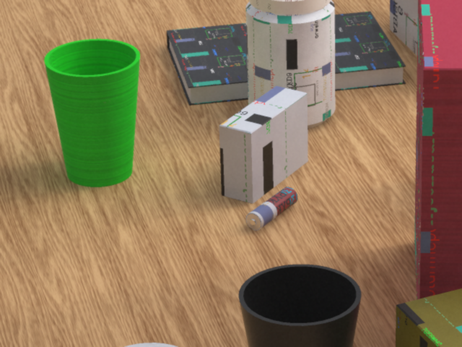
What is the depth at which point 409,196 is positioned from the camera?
1.503m

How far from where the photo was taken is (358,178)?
1533mm

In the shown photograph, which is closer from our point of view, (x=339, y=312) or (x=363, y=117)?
(x=339, y=312)

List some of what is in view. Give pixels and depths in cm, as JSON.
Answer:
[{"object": "box", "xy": [263, 144], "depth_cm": 149.2}, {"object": "cup", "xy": [95, 108], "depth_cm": 149.3}]

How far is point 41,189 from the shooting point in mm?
1532

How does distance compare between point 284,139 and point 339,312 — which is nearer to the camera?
point 339,312

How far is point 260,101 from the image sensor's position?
4.988ft

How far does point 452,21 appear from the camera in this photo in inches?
49.85

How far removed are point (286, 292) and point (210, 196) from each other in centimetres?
26.8

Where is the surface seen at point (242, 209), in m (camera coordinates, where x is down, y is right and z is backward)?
(0.027, 0.009, -1.492)

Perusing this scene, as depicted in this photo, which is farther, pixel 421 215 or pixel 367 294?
pixel 367 294

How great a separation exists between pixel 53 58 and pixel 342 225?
261 millimetres

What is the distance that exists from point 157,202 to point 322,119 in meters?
0.181

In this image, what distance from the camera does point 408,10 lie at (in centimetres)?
174.2

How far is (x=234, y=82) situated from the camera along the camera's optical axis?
5.451 ft

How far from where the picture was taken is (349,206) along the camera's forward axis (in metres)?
1.491

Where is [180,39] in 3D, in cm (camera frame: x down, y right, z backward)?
(-11.9, -4.5, -174.8)

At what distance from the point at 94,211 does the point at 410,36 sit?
0.395m
